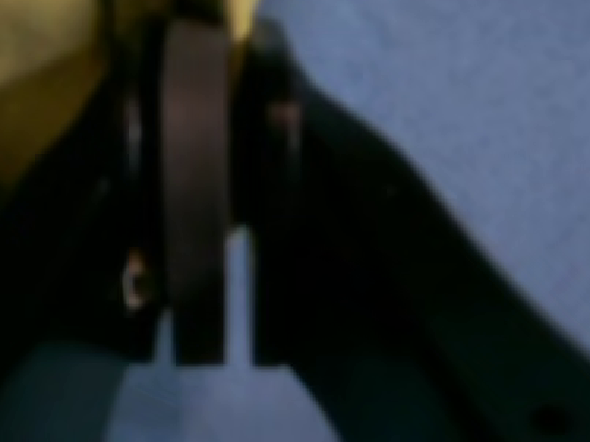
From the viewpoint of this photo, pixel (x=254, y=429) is 16.4 centimetres away.
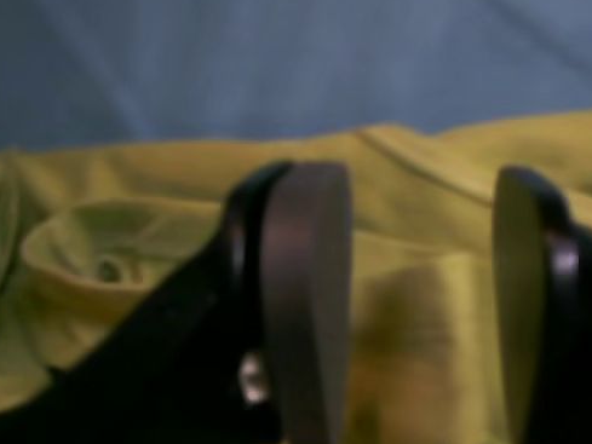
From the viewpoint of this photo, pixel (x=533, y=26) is 19.6 centimetres away.
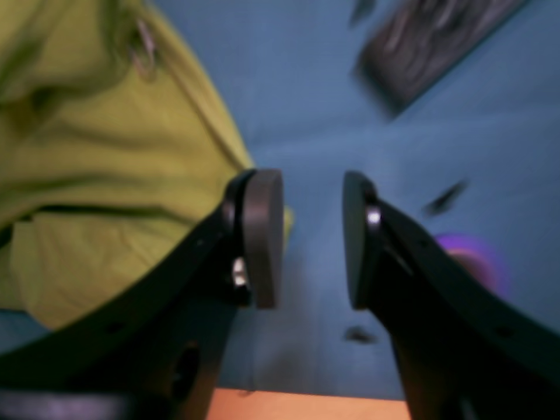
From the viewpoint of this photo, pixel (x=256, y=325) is 21.3 centimetres away.
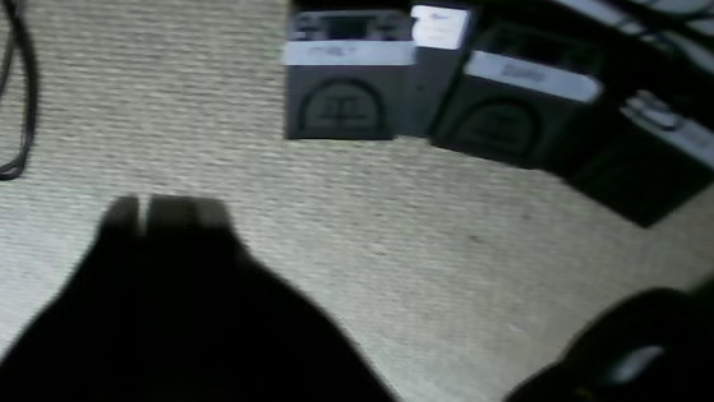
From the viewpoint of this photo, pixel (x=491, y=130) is 59.5 centimetres away.
